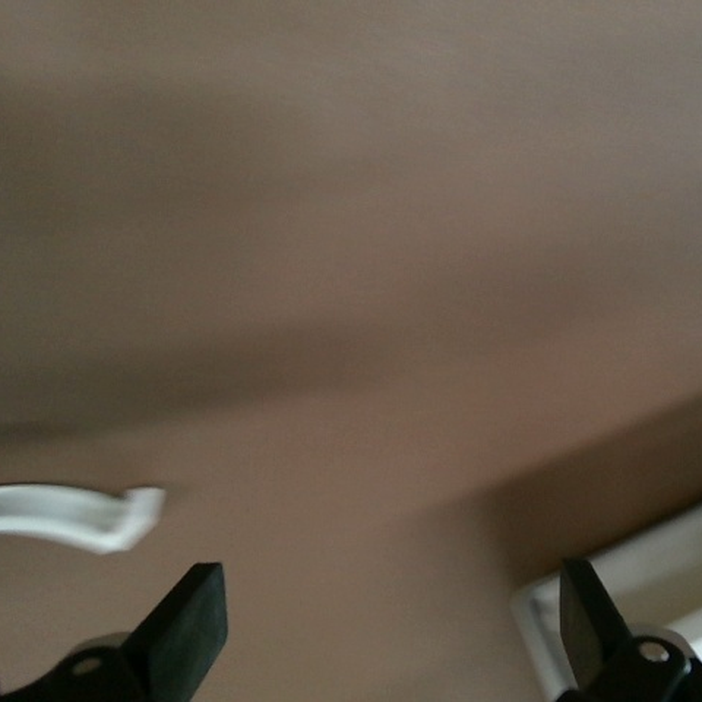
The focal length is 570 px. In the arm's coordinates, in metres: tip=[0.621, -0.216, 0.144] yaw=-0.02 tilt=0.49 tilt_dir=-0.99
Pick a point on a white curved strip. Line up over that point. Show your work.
White curved strip: at (91, 519)
Spot straight below the gripper: (324, 348)
Error right in the image ≈ -0.127 m
Error up in the image ≈ -0.068 m
Image right, in the arm's axes = (cos(yaw), sin(yaw)) = (cos(-0.02), sin(-0.02)) = (1.000, -0.020)
Image up, in the arm's axes = (-sin(yaw), cos(yaw)) = (0.020, 1.000)
Move = error right * image right + error up * image up = -0.127 * (1.000, -0.020) + (-0.068) * (0.020, 1.000) = (-0.128, -0.065) m
Goal = tip + move = (0.621, -0.216) + (-0.128, -0.065) = (0.493, -0.281) m
Distance to move = sqrt((-0.128)^2 + (-0.065)^2) = 0.144 m
Lined up before the move (within 0.02 m)? 0.144 >= 0.02, so no
